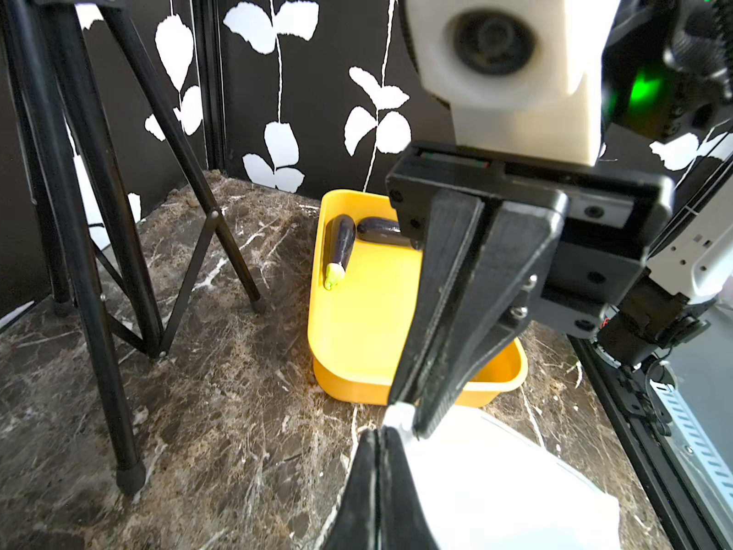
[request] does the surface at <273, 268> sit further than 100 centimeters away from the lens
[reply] no
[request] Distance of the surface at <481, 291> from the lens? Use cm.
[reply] 10.2 centimeters
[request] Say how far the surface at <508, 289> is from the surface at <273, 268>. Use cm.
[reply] 42.2 centimeters
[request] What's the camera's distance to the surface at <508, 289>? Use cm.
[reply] 9.9 centimeters
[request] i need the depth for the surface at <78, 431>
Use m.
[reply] 0.279 meters
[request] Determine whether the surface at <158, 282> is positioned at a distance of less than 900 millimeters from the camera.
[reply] yes
